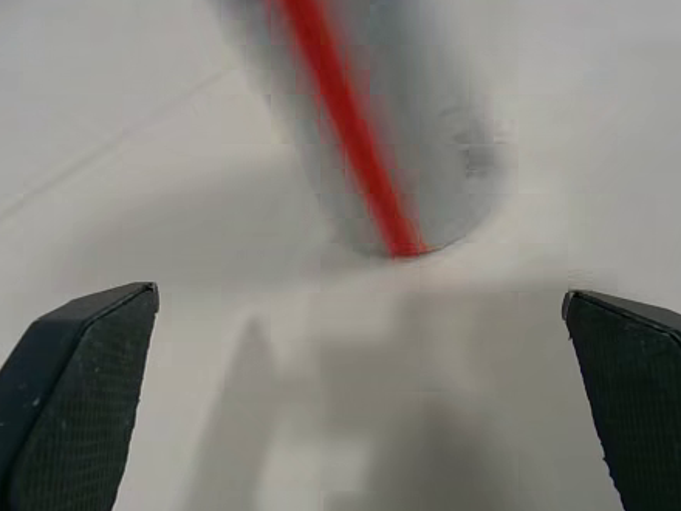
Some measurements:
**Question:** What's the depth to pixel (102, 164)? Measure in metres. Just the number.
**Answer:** 0.269

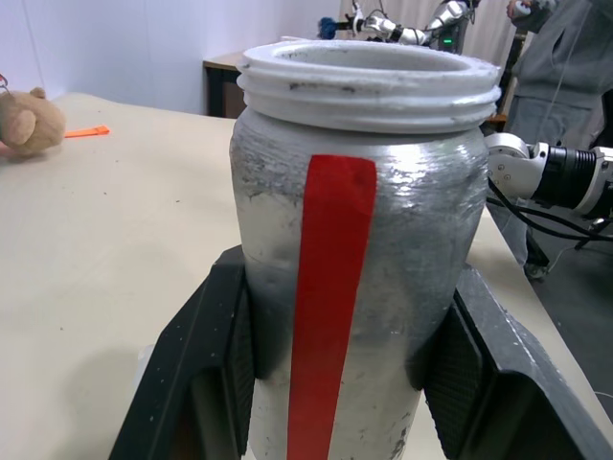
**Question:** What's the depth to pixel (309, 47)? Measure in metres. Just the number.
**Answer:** 0.080

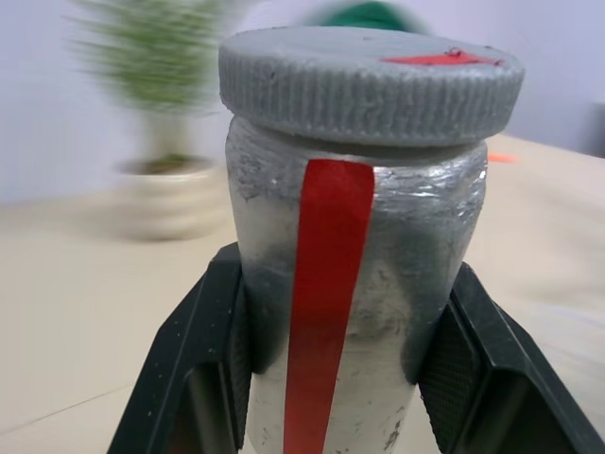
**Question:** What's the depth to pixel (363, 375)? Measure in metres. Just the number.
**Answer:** 0.068

